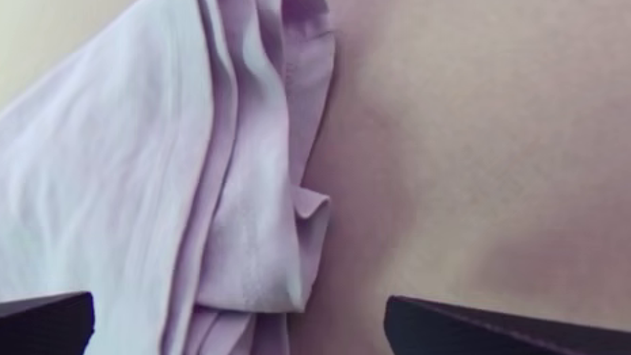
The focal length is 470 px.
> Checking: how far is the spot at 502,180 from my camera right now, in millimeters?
130
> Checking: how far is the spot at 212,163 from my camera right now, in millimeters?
132
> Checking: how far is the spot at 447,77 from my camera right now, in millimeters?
146
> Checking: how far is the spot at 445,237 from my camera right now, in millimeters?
135
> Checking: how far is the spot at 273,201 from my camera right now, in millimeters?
131
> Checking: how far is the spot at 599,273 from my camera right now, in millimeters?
110
